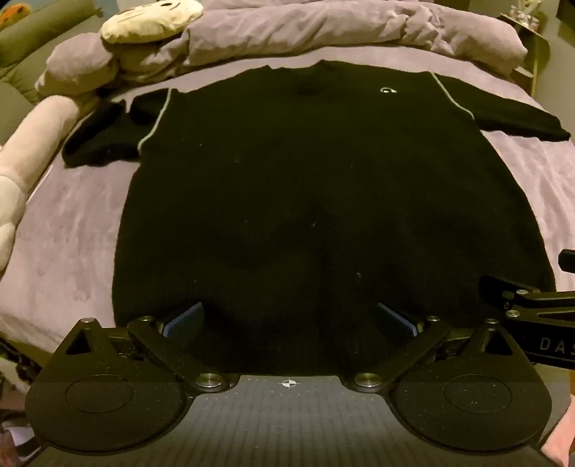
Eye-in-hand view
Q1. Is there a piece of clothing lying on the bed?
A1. Yes, there is.

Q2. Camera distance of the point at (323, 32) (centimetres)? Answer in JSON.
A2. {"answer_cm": 58.1}

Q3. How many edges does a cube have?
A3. 12 edges

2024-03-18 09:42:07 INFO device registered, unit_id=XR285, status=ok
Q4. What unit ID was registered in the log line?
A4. XR285

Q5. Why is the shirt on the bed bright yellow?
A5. The shirt isn't yellow; it is black or very dark.

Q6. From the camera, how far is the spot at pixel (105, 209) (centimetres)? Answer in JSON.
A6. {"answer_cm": 34.1}

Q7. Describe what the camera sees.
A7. A dark long-sleeved top is spread out on a bed with a pale pinkish cover, with bunched bedding and cushions along the far and left edges. Black gripper parts fill the bottom of the view, and another black mechanical part reaches in from the right.

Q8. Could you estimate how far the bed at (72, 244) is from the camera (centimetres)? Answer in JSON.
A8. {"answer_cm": 31.8}

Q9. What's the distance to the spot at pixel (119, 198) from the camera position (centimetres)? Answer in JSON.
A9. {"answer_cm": 35.0}

